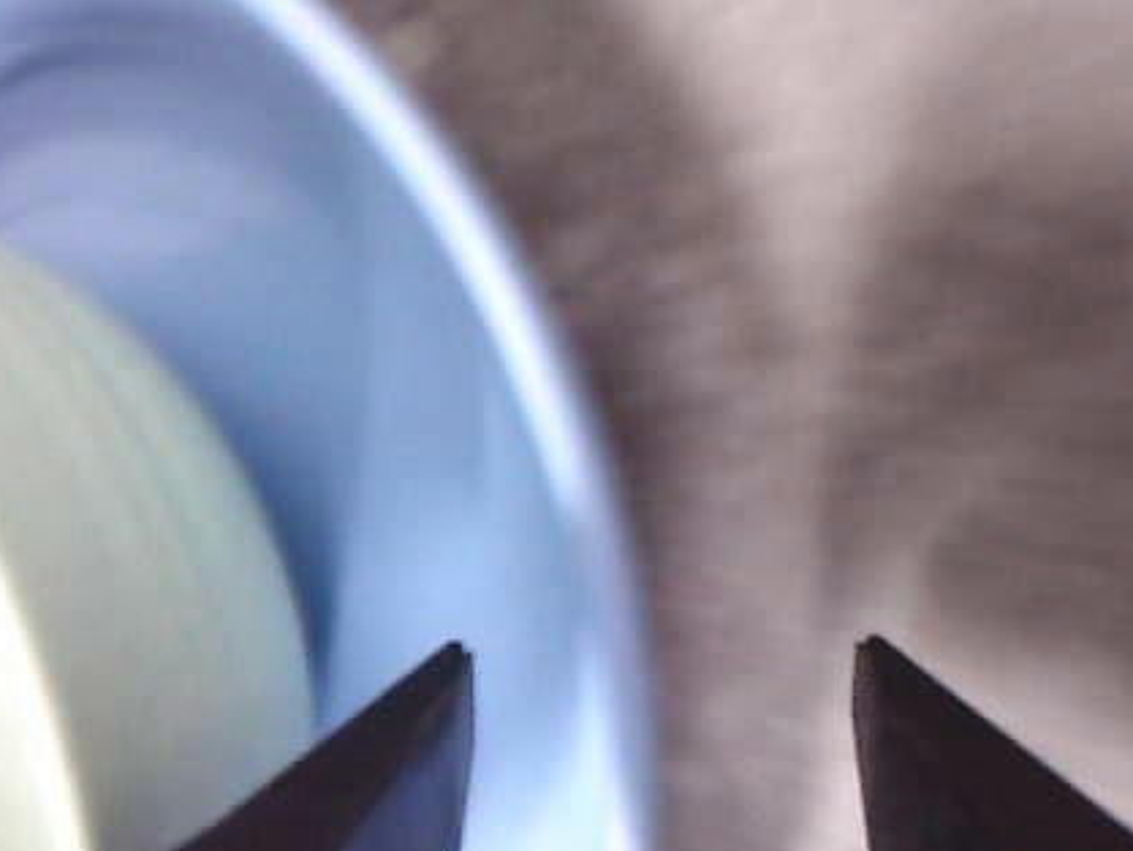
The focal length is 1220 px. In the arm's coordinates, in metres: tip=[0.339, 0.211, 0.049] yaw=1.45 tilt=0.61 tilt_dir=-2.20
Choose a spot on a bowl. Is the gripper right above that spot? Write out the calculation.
Bowl: pixel (12, 637)
Spot straight below the gripper: (806, 605)
Offset right in the picture ≈ -0.049 m
Offset up in the picture ≈ 0.006 m, ignoring height (the point only appears below the landing spot because of the viewpoint)
Picture right, in the arm's axes = (cos(yaw), sin(yaw)) = (cos(1.45), sin(1.45)) = (0.121, 0.993)
Picture up, in the arm's axes = (-sin(yaw), cos(yaw)) = (-0.993, 0.121)
Move = offset right * picture right + offset up * picture up = -0.049 * (0.121, 0.993) + 0.006 * (-0.993, 0.121) = (-0.012, -0.048) m
New position = tip + move = (0.339, 0.211) + (-0.012, -0.048) = (0.327, 0.163) m
Length of the move = sqrt((-0.012)^2 + (-0.048)^2) = 0.049 m
Lined up (within 0.02 m)? 0.049 >= 0.02, so no
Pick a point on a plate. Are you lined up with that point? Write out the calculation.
Plate: pixel (392, 335)
Spot straight below the gripper: (806, 605)
Offset right in the picture ≈ -0.054 m
Offset up in the picture ≈ 0.033 m
Picture right, in the arm's axes = (cos(yaw), sin(yaw)) = (cos(1.45), sin(1.45)) = (0.121, 0.993)
Picture up, in the arm's axes = (-sin(yaw), cos(yaw)) = (-0.993, 0.121)
Move = offset right * picture right + offset up * picture up = -0.054 * (0.121, 0.993) + 0.033 * (-0.993, 0.121) = (-0.039, -0.050) m
New position = tip + move = (0.339, 0.211) + (-0.039, -0.050) = (0.300, 0.161) m
Length of the move = sqrt((-0.039)^2 + (-0.050)^2) = 0.063 m
Lined up (within 0.02 m)? 0.063 >= 0.02, so no
